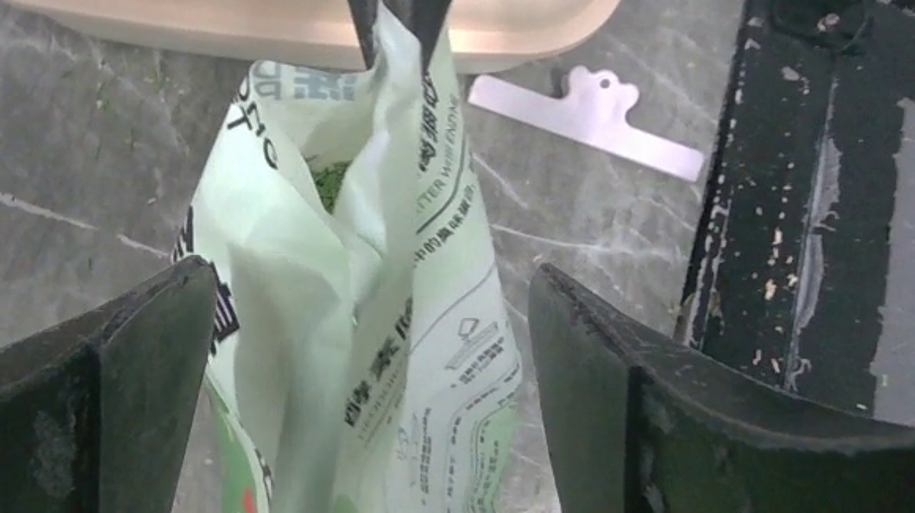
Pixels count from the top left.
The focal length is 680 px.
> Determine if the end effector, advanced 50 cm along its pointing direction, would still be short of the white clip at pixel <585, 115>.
no
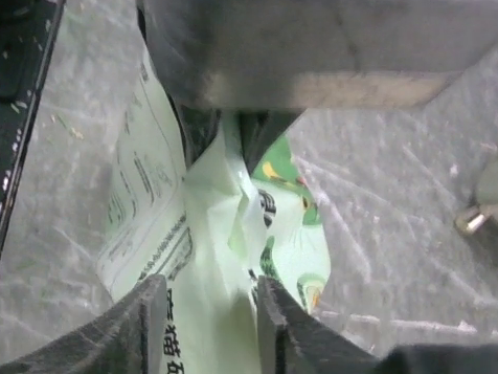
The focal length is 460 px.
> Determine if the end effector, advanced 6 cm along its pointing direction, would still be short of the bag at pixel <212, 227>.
no
